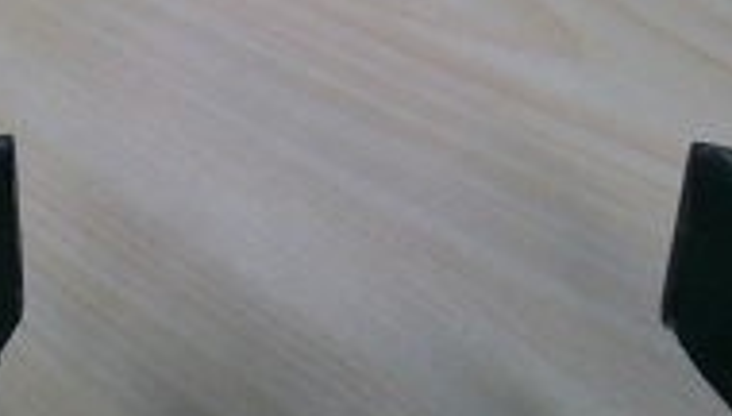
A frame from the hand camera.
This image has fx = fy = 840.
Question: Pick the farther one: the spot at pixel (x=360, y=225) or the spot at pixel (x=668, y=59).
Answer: spot at pixel (x=668, y=59)

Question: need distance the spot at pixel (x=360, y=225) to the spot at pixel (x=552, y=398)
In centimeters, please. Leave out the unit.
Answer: 3.9

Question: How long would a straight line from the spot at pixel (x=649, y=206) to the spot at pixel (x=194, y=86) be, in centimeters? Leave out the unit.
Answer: 8.2

